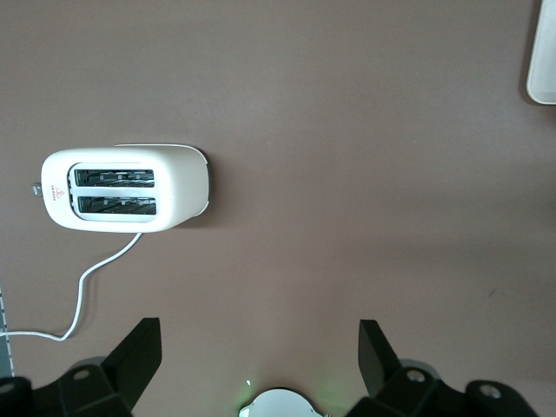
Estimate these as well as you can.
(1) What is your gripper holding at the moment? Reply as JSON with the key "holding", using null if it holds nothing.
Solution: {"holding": null}
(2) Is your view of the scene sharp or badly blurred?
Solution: Fairly sharp
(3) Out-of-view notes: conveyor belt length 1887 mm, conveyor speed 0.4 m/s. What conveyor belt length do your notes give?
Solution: 1887 mm
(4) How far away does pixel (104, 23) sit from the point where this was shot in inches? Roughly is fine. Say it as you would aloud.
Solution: twenty-four inches
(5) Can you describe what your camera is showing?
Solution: A white two-slot toaster with a white cord sits on a plain brownish-grey surface, with black gripper fingers at the bottom and part of a white object in the top right corner.
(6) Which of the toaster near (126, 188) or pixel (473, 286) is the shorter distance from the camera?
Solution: the toaster near (126, 188)
